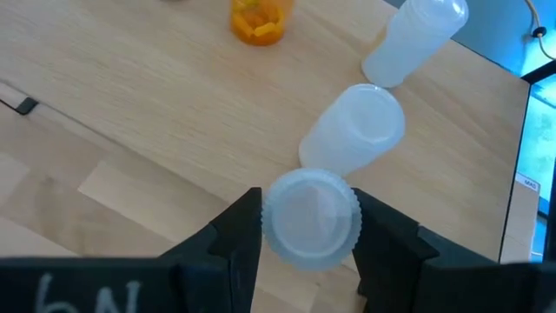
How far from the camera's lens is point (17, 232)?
0.257 meters

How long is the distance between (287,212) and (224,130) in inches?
3.62

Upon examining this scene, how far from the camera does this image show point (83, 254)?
0.262 meters

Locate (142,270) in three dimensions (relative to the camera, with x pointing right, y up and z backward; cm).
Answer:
(-1.6, -1.4, -3.4)

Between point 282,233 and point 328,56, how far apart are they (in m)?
0.147

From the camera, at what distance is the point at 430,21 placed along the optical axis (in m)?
0.148

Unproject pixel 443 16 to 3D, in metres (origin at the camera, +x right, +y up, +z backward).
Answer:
(0.087, 0.072, -0.146)

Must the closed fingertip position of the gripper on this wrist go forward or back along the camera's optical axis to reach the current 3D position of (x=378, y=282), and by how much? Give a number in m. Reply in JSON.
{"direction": "back", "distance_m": 0.029}

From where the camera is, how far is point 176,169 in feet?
0.516

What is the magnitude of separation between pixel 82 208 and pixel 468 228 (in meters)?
0.327

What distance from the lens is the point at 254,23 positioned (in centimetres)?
18.3

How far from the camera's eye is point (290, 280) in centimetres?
28.8

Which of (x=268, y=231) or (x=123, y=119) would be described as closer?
(x=268, y=231)

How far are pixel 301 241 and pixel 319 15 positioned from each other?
17.7 cm

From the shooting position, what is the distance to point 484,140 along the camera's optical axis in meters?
0.199

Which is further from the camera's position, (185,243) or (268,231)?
(268,231)

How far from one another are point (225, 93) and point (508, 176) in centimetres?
20.2

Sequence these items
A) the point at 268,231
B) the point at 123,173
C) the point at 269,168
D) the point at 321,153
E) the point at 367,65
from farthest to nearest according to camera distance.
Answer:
1. the point at 123,173
2. the point at 367,65
3. the point at 269,168
4. the point at 321,153
5. the point at 268,231

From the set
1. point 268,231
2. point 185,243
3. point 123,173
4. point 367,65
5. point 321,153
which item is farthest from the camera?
point 123,173

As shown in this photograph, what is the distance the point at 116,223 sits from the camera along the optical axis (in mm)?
274

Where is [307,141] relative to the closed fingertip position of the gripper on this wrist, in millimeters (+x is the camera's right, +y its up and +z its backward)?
(6, 26, -48)

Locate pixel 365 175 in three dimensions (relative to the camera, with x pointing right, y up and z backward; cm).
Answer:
(5.4, -1.3, -17.5)

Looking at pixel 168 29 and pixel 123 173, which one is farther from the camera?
pixel 123 173

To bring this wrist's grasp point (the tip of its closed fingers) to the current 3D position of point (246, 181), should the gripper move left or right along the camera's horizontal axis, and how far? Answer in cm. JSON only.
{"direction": "left", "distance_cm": 2.9}

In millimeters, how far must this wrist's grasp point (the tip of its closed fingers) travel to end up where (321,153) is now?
40

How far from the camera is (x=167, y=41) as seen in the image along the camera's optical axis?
0.178m
